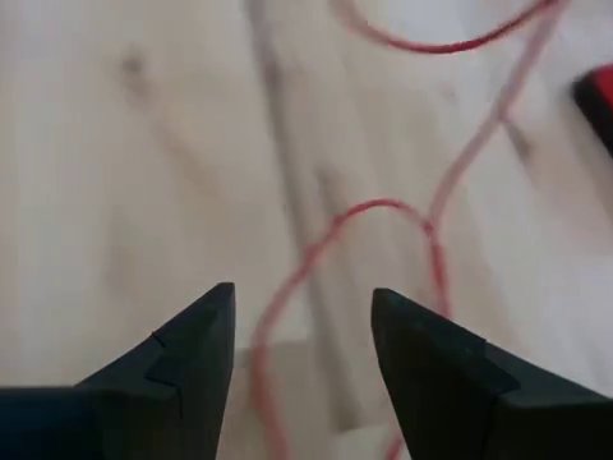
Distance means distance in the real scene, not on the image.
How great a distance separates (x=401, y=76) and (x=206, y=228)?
13.0 cm

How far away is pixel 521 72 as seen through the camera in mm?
249

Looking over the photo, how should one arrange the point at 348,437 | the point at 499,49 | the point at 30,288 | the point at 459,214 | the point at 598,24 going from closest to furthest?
the point at 30,288
the point at 348,437
the point at 459,214
the point at 499,49
the point at 598,24

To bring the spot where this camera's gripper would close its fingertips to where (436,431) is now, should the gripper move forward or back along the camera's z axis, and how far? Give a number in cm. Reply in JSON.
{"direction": "back", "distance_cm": 3.4}

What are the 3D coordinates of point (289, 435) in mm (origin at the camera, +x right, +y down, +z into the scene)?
(-6, 64, 128)

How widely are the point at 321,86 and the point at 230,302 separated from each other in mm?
127

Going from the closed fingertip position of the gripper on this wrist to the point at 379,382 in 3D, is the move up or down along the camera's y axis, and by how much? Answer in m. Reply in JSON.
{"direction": "down", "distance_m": 0.034}

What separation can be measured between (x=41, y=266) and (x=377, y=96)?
0.157 metres

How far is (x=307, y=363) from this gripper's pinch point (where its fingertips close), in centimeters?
3.9

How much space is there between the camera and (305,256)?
0.153 m

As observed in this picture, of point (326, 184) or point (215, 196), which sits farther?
point (326, 184)

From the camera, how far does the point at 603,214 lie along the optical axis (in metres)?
0.228

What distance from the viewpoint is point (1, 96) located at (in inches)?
5.16

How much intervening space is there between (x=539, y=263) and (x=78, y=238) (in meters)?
0.192

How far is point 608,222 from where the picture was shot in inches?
8.91

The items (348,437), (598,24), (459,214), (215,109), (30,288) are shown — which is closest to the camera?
(30,288)

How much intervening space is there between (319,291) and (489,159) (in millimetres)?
118

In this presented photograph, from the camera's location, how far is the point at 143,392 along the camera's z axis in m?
0.053

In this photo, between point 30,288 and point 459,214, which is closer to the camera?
point 30,288

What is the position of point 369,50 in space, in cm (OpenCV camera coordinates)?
(3.1, -8.9, 20.8)

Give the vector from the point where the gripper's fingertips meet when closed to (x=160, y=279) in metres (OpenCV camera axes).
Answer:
(-0.048, -0.003, 0.020)

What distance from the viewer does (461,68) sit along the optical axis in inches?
9.03

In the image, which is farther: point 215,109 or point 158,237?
point 215,109

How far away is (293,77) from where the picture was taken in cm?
18.3

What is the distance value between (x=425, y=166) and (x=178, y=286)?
0.123m

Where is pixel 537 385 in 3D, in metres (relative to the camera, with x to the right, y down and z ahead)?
(0.033, 0.023, 0.063)

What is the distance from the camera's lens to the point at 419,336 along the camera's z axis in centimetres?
8.1
